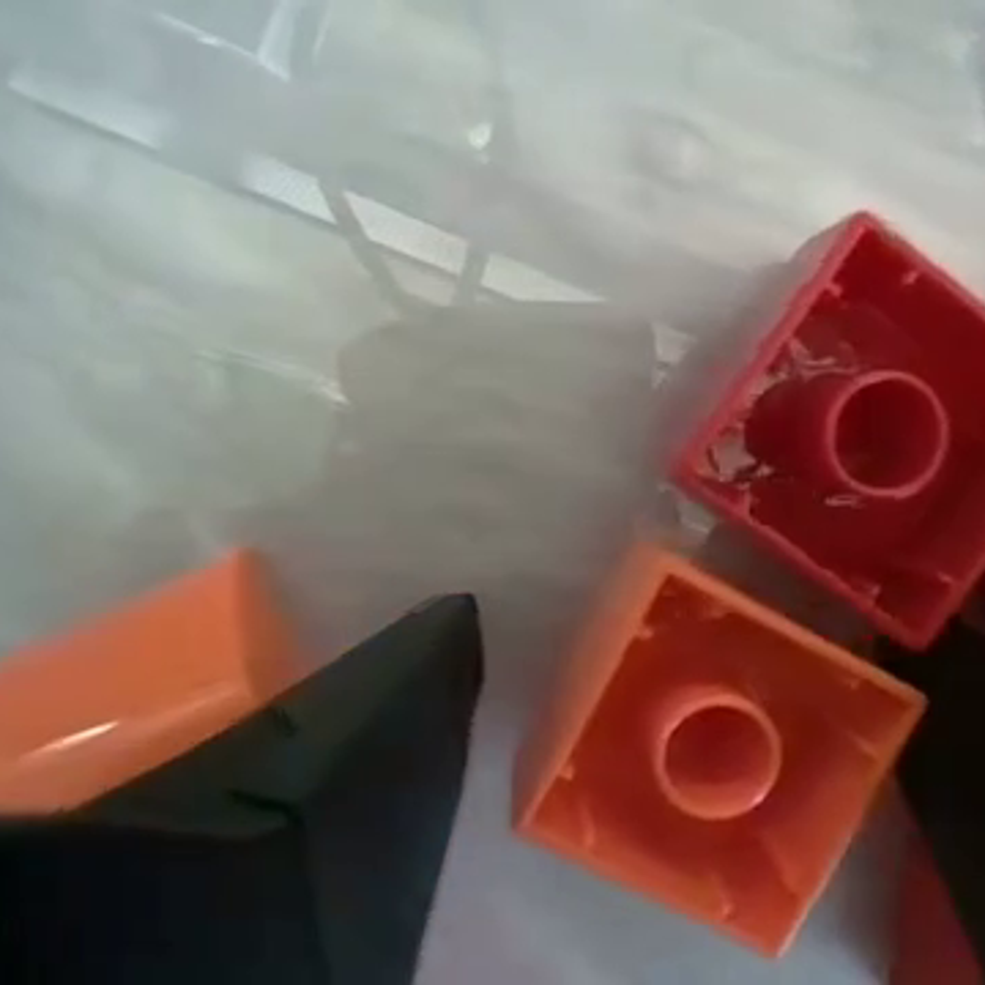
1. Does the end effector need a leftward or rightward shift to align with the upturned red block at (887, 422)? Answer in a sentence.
In the photo, the upturned red block at (887, 422) is found to the right of the gripper.
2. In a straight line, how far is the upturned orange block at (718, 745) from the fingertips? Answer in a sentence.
Measured from the fingertips, the upturned orange block at (718, 745) is 23 mm away.
